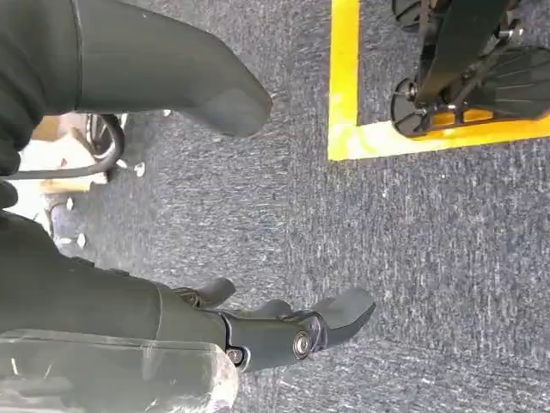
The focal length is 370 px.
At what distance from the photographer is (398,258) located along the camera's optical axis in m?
0.650

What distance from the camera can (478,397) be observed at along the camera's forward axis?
55.3cm

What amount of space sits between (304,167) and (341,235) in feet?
0.555

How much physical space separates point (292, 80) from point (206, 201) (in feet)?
1.274

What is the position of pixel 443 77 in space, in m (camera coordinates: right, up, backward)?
(0.204, 0.156, -0.450)

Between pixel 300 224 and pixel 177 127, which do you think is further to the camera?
pixel 177 127

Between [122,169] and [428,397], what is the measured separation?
1152 mm

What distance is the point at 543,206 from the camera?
0.516m

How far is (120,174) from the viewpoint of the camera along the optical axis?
4.338 ft

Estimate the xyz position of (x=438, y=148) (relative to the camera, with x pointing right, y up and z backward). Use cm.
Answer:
(27.2, 9.6, -61.8)

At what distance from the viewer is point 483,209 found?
0.566 meters

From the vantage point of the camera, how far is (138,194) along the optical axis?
48.62 inches

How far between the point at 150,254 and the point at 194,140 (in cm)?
38.8

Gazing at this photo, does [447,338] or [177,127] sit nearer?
[447,338]

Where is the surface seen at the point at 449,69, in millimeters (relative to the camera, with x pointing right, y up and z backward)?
(198, 155, -420)

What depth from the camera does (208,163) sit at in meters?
1.007

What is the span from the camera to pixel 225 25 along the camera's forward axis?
1.006 meters

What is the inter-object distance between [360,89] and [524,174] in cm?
32.7

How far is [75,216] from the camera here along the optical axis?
152.7 centimetres

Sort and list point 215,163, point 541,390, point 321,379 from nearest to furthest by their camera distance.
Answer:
point 541,390
point 321,379
point 215,163

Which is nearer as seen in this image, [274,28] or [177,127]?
[274,28]

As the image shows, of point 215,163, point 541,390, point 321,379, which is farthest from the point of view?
point 215,163

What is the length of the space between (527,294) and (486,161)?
0.664ft
